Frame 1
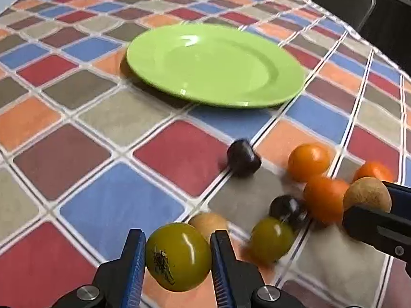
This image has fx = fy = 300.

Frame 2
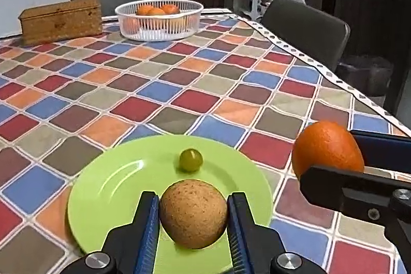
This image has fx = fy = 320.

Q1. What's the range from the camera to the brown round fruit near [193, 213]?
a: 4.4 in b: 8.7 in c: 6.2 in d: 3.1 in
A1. a

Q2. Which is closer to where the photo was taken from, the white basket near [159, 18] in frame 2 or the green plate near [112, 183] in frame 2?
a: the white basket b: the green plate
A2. b

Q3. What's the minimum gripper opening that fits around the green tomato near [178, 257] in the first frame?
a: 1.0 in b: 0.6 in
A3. a

